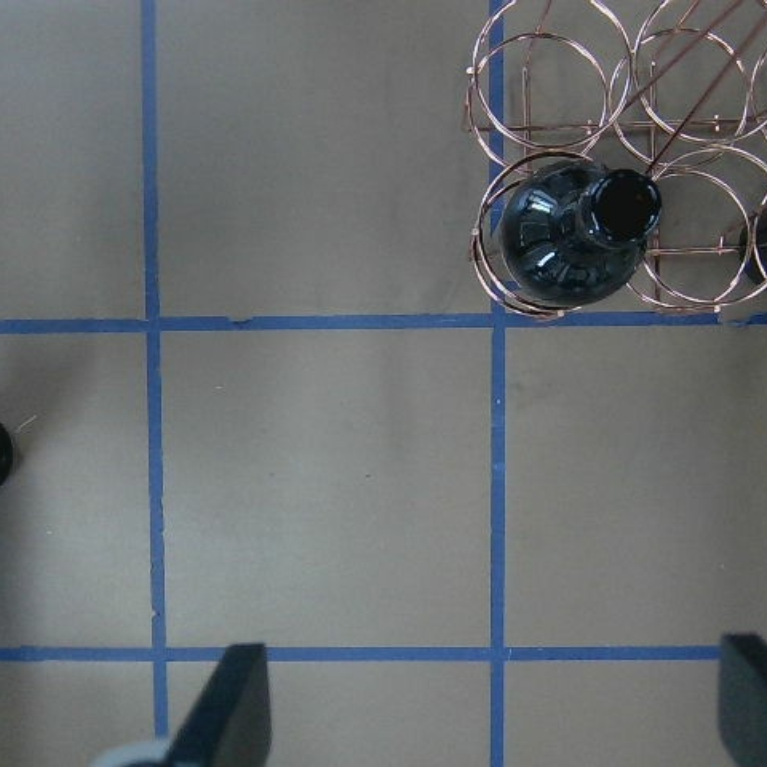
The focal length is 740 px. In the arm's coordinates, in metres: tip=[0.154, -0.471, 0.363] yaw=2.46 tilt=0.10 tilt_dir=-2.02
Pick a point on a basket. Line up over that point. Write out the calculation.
Basket: at (670, 144)
Spot straight below the gripper: (465, 467)
Error right in the image ≈ 0.143 m
Error up in the image ≈ 0.220 m
Image right, in the arm's axes = (cos(yaw), sin(yaw)) = (cos(2.46), sin(2.46)) = (-0.777, 0.630)
Image up, in the arm's axes = (-sin(yaw), cos(yaw)) = (-0.630, -0.777)
Move = error right * image right + error up * image up = 0.143 * (-0.777, 0.630) + 0.220 * (-0.630, -0.777) = (-0.250, -0.081) m
Goal = tip + move = (0.154, -0.471) + (-0.250, -0.081) = (-0.096, -0.552) m
Distance to move = sqrt((-0.250)^2 + (-0.081)^2) = 0.263 m
Lined up before the move (within 0.02 m)? 0.263 >= 0.02, so no
